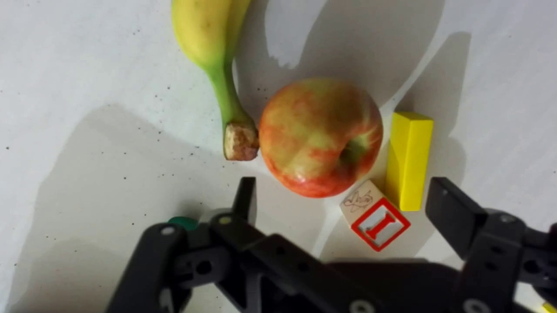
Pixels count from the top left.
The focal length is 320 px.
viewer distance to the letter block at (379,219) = 20.9 centimeters
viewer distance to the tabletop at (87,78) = 19.8 centimeters
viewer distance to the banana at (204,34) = 16.6 centimeters
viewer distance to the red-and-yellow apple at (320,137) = 15.2 centimeters
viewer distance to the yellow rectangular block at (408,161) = 19.9 centimeters
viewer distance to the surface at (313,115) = 15.2 centimeters
